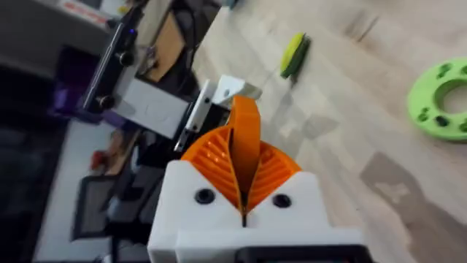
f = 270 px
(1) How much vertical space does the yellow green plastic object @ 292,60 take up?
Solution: It stands 31 millimetres high.
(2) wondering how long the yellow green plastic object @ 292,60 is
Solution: Roughly 86 millimetres.
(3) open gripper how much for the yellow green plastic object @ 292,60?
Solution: It measures about 35 millimetres.
